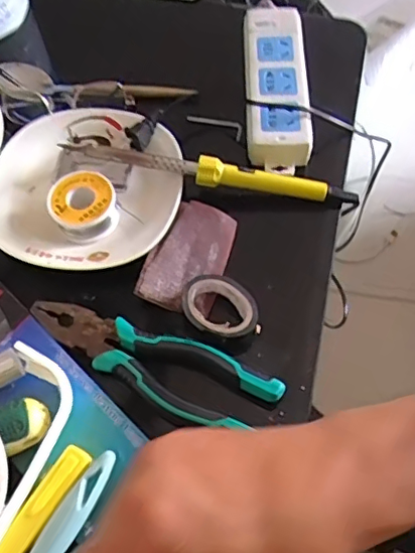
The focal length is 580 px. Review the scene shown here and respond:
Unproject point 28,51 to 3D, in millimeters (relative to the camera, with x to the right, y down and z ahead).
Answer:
(-199, -250, 644)

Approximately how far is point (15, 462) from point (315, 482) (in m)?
0.26

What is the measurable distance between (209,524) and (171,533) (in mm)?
14

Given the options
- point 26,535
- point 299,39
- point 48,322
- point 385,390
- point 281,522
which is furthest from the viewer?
point 385,390

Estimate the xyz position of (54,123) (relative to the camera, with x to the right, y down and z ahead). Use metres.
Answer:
(-0.135, -0.136, 0.514)

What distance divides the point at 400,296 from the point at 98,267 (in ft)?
1.99

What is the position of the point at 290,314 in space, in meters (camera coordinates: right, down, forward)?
(0.066, 0.030, 0.456)

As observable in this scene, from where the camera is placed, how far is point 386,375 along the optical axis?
2.943 ft

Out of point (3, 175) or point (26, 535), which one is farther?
point (3, 175)

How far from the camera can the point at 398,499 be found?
0.22 metres

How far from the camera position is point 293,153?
49.5 cm

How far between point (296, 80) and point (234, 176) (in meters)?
0.12

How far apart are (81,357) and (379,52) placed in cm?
85.0

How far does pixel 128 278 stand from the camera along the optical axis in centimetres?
45.8

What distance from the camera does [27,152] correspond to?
0.50 meters

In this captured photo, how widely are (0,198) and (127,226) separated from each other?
10.9 centimetres

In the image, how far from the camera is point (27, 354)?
401 mm

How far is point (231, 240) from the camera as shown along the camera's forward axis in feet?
1.56

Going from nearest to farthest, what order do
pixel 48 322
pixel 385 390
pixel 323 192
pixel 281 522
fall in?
pixel 281 522, pixel 48 322, pixel 323 192, pixel 385 390

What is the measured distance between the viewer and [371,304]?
913 mm

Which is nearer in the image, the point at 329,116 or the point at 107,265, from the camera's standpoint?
the point at 107,265

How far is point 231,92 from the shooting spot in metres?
0.54

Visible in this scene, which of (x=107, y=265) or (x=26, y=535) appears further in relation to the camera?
(x=107, y=265)
